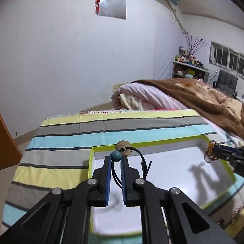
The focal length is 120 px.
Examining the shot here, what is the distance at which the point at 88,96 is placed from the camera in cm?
123.4

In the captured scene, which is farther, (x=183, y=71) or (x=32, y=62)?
(x=183, y=71)

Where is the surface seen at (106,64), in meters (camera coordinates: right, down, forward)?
(-0.171, -0.645, 1.174)

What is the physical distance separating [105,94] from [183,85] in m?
0.895

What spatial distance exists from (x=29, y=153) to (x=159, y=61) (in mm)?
2046

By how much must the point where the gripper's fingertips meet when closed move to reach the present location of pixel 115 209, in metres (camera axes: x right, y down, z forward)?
(0.000, 0.087, 0.006)

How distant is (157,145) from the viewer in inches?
8.94

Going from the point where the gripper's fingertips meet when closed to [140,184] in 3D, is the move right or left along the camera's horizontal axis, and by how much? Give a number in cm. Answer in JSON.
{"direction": "right", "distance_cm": 2.1}

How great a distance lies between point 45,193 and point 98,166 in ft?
0.379

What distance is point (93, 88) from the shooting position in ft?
4.016

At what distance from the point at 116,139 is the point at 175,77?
237.0 centimetres

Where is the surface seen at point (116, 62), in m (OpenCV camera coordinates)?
(-0.050, -0.710, 1.249)

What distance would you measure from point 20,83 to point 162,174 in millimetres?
1192

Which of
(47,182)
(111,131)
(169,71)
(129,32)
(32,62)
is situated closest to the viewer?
(47,182)

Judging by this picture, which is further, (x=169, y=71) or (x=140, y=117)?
(x=169, y=71)

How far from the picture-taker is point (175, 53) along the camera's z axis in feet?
6.180

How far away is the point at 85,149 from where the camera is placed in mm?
237

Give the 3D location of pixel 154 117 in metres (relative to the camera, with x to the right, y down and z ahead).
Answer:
(0.103, -0.015, 0.359)

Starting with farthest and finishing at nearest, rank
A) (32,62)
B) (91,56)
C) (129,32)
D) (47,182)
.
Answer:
(129,32) > (91,56) > (32,62) > (47,182)

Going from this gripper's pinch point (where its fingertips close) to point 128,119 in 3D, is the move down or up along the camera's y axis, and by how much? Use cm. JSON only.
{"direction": "up", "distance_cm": 5.0}

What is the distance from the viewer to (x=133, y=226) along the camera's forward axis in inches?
4.39

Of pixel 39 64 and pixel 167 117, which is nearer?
pixel 167 117

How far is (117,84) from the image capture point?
1402 millimetres

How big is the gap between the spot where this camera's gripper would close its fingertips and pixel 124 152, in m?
0.015

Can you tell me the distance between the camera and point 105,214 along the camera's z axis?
0.416ft

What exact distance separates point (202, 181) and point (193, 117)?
0.873 ft

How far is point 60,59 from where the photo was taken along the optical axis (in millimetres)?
845
